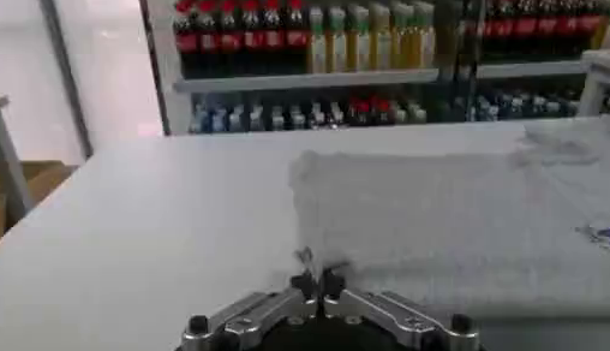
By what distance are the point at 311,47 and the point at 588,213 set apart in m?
1.057

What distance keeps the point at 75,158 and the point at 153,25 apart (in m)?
1.229

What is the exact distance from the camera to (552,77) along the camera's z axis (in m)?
1.561

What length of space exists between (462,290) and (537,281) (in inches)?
2.39

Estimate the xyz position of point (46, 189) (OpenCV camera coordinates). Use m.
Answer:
(-1.195, 0.064, 1.778)

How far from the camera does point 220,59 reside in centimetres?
131.7

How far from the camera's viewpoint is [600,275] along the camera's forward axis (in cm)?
30.5

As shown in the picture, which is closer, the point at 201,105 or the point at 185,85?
the point at 185,85

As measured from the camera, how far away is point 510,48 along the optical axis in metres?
1.382

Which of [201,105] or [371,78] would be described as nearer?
[371,78]

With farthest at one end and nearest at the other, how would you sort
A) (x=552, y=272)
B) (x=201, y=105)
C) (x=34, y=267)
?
(x=201, y=105) > (x=34, y=267) > (x=552, y=272)

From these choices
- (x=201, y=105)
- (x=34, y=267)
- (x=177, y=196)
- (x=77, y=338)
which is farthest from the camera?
(x=201, y=105)

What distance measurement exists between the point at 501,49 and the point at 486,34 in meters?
0.097

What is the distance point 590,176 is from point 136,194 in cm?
52.9

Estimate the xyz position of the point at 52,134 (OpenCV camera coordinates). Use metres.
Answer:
(-1.309, -0.214, 2.002)

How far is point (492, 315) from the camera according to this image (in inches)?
10.43

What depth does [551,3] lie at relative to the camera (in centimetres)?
132.1

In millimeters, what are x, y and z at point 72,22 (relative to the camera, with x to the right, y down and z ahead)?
(-1073, -706, 1797)

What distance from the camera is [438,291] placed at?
11.22 inches

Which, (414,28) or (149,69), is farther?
(149,69)

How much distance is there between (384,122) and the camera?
1.414 meters

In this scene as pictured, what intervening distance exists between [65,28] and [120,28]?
0.255 m

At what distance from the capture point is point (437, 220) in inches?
14.82
